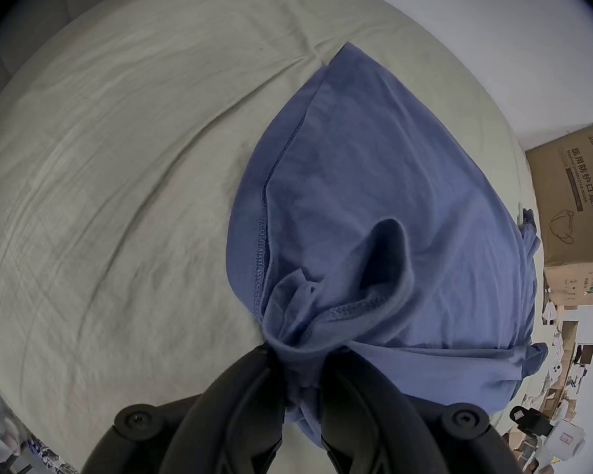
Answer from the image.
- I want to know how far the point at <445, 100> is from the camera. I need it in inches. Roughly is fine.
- 9 inches
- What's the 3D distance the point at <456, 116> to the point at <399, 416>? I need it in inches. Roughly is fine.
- 15 inches
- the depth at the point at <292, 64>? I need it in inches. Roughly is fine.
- 6 inches
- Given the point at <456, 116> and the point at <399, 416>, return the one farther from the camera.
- The point at <456, 116>
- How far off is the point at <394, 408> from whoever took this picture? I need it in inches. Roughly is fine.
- 2 inches
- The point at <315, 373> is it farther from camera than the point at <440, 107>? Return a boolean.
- False
